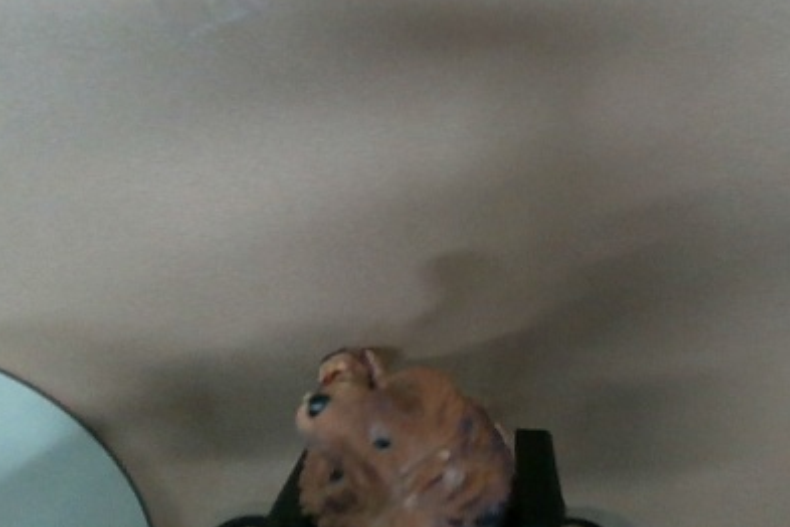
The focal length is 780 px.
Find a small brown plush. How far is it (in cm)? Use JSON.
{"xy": [407, 467], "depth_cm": 12.5}
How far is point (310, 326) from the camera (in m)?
0.17
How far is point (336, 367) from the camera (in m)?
0.14
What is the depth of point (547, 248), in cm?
16.8
